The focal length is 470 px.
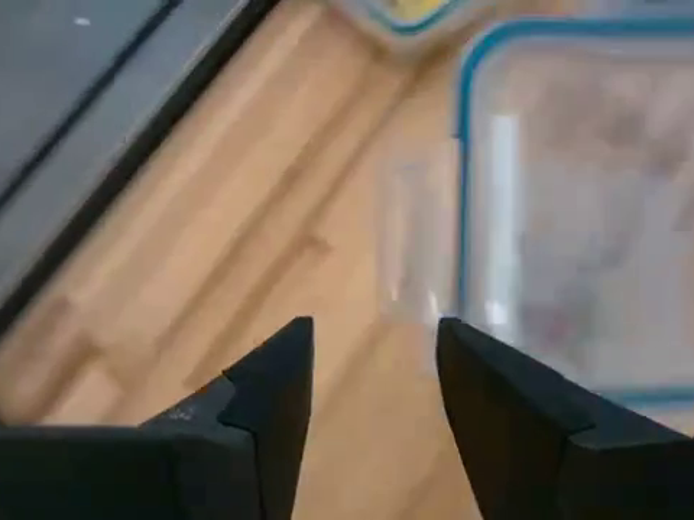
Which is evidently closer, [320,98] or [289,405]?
[289,405]

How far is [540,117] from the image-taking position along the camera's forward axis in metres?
0.47

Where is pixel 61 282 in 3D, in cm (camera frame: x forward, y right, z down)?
(47.1, -29.8, 2.3)

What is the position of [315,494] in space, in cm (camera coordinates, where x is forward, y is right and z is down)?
(38.7, -2.6, 19.7)

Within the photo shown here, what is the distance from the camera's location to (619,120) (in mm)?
456

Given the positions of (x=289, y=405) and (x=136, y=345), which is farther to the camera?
(x=136, y=345)

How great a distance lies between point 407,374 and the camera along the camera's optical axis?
1.341ft

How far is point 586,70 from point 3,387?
25.98 inches

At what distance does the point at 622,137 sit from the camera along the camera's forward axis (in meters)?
0.45

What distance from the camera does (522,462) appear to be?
6.6 cm

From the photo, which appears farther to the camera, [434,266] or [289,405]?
[434,266]

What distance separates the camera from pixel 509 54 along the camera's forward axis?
1.609 feet

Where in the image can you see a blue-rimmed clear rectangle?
(612, 217)

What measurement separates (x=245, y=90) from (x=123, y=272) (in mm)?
237

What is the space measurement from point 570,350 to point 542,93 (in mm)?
253

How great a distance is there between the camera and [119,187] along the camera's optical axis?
1.603ft

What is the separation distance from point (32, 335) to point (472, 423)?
1.667 ft

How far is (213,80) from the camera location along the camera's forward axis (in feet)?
1.72
